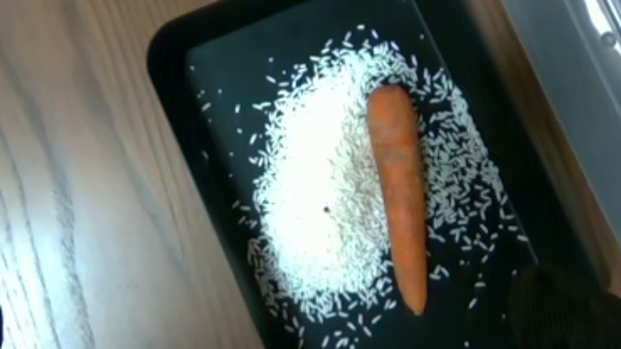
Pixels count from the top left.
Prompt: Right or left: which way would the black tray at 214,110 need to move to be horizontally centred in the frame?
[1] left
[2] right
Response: [2] right

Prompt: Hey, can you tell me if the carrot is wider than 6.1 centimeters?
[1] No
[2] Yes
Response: [1] No

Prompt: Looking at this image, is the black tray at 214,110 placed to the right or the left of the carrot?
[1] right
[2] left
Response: [2] left

